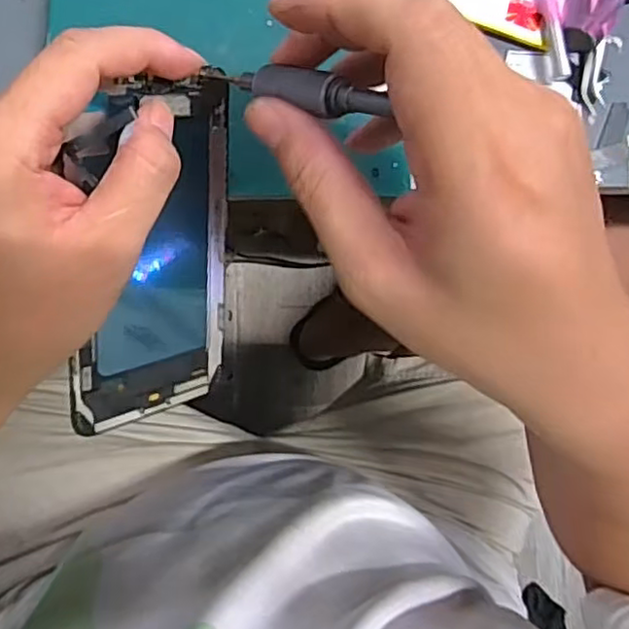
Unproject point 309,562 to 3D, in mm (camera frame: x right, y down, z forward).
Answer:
(-5, 127, 381)

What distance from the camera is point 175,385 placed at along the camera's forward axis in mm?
302

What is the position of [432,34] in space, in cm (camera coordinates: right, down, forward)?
(3.0, -7.2, 15.7)

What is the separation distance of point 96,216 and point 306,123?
0.254ft

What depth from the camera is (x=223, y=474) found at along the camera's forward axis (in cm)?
49.0

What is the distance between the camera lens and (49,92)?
0.619ft

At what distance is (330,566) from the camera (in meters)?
0.387

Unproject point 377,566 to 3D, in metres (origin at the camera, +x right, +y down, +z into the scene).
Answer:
(0.033, 0.136, 0.406)

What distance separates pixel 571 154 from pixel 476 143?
33 mm

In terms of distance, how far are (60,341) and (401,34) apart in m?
0.151

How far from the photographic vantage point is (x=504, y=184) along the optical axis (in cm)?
17.1

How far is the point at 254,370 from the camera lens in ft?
3.429

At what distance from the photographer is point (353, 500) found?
1.455 ft

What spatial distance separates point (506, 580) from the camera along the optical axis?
58.9 cm

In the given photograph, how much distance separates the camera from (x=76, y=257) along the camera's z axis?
0.207m

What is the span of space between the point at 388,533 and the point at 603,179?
9.79 inches

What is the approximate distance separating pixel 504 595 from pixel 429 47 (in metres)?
0.514

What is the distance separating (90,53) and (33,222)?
5.8cm
